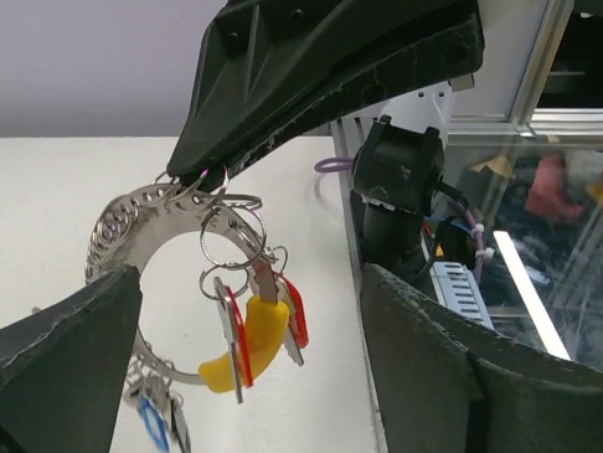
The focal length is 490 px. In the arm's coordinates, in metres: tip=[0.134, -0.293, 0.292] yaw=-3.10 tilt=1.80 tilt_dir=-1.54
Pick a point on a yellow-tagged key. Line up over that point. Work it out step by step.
Yellow-tagged key: pixel (266, 322)
Where the gripper would land: below the image
Offset right in the image ≈ 0.003 m
Offset up in the image ≈ 0.016 m
Image right, in the arm's axes = (cos(yaw), sin(yaw)) = (cos(-3.10), sin(-3.10)) = (-0.999, -0.042)
Image up, in the arm's axes = (-sin(yaw), cos(yaw)) = (0.042, -0.999)
Move = offset right × image right + offset up × image up = 0.003 × (-0.999, -0.042) + 0.016 × (0.042, -0.999) = (-0.002, -0.016) m
New position = tip + move = (0.134, -0.293) + (-0.002, -0.016) = (0.132, -0.309) m
Length of the move = √((-0.002)² + (-0.016)²) = 0.016 m
Lined up before moving (within 0.02 m)? 0.016 < 0.02, so yes
